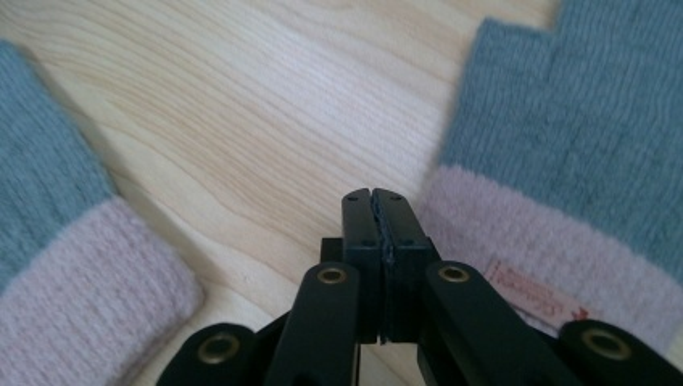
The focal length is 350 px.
The distance from the label @ column 537, row 295 to the spot at column 292, row 84 is 11.7 cm.
The camera depth at the label @ column 537, row 295 is 10.2 cm.
From the viewpoint of this photo, the spot at column 113, row 49 is 15.6 cm away.
In this image, the depth of the spot at column 292, row 84 is roughly 14.6 cm.
From where the picture was taken, the spot at column 124, row 264 is about 12.8 cm away.
The spot at column 179, row 24 sits 15.7 cm from the camera.
The spot at column 472, row 296 and the spot at column 442, row 129 differ in depth, and the closer of them is the spot at column 472, row 296.
